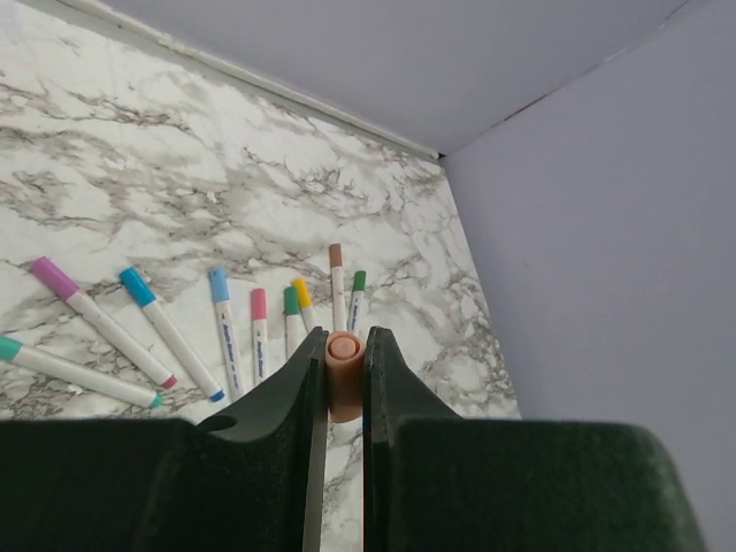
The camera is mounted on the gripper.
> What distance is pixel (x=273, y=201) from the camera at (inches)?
Roughly 19.1 in.
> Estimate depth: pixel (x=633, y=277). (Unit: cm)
Maybe 68.8 cm.
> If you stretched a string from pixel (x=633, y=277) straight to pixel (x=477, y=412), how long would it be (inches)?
Looks like 12.5 in.
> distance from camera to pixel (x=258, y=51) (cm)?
Close to 51.4 cm.
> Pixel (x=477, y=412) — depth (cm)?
Approximately 65.4 cm.
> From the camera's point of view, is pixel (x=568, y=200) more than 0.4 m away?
yes
